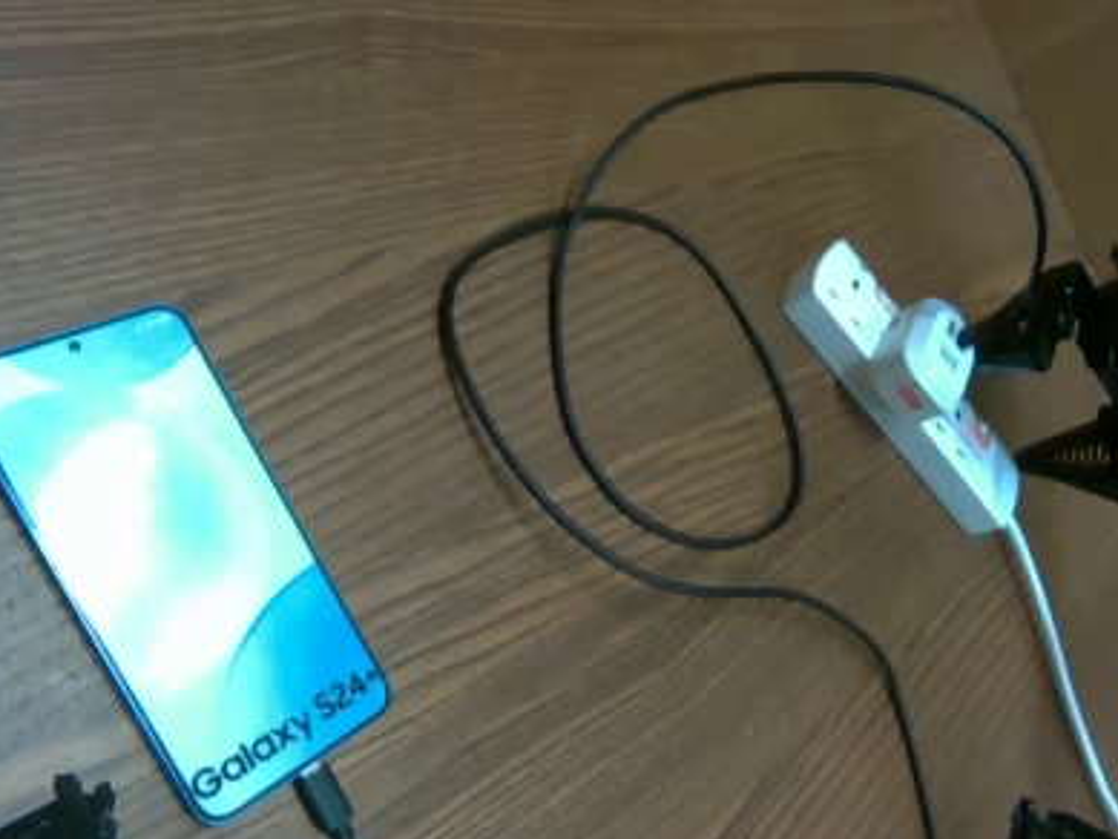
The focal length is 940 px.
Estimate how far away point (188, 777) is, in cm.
28.3
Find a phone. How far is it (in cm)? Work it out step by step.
Location: (99, 412)
Opposite edges: (56, 338), (302, 767)
Apparent size = √((302 − 56)² + (767 − 338)²) = 495 px
True size ≈ 15.6 cm
Depth = focal length × true size ÷ apparent size = 940 × 15.6 ÷ 495 = 29.6 cm
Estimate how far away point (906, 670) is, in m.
0.524
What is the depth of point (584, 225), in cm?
45.3
